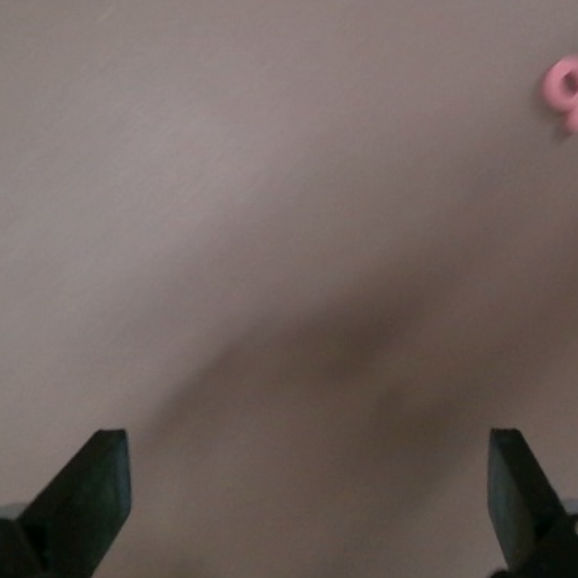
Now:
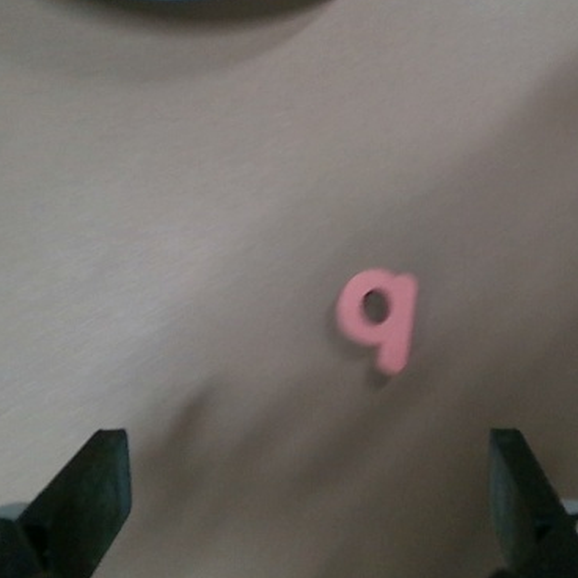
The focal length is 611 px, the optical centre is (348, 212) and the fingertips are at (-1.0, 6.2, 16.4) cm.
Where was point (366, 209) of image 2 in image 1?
[572, 14]
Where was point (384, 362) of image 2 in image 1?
[569, 123]
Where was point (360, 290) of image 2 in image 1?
[563, 69]
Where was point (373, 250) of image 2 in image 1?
[575, 42]
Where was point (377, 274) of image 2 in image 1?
[577, 59]
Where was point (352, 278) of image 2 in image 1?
[560, 59]
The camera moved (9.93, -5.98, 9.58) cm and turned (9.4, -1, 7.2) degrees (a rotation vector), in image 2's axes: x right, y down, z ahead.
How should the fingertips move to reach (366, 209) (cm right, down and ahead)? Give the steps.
Match in image 1: (572, 14)
Lens distortion: small
With the camera's turn undone = (572, 14) rotated by (-9.4, 1, -7.2) degrees = (555, 93)
Shift in x = 555 - 366 = 189 px
Pixels from centre = 555 - 348 = 207 px
Depth = (focal length * move right - pixels from centre * move ahead) / shift = (611 * 9.93 - 207 * 9.58) / 189 = (6067.23 - 1983.06) / 189 = 4084.17 / 189 = 21.6 cm
Right of the camera = (x - centre x) * depth / focal length = (366 - 348) * 21.6 / 611 = 0.6 cm
Down from the camera = (y - centre y) * depth / focal length = (209 - 212) * 21.6 / 611 = -0.1 cm
Offset = (right, down, depth) - fingertips = (0.6, -0.1, 21.6) - (-1.0, 6.2, 16.4) = (1.6, -6.3, 5.2) cm
Between the fingers? no
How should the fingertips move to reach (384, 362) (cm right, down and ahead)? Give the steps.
Match in image 1: (569, 123)
Lens distortion: small
With the camera's turn undone = (569, 123) rotated by (-9.4, 1, -7.2) degrees = (571, 196)
Shift in x = 571 - 384 = 187 px
Pixels from centre = 571 - 348 = 223 px
Depth = (focal length * move right - pixels from centre * move ahead) / shift = (611 * 9.93 - 223 * 9.58) / 187 = (6067.23 - 2136.34) / 187 = 3930.89 / 187 = 21.0 cm
Right of the camera = (x - centre x) * depth / focal length = (384 - 348) * 21.0 / 611 = 1.2 cm
Down from the camera = (y - centre y) * depth / focal length = (362 - 212) * 21.0 / 611 = 5.2 cm
Offset = (right, down, depth) - fingertips = (1.2, 5.2, 21.0) - (-1.0, 6.2, 16.4) = (2.2, -1.0, 4.6) cm
Between the fingers? no
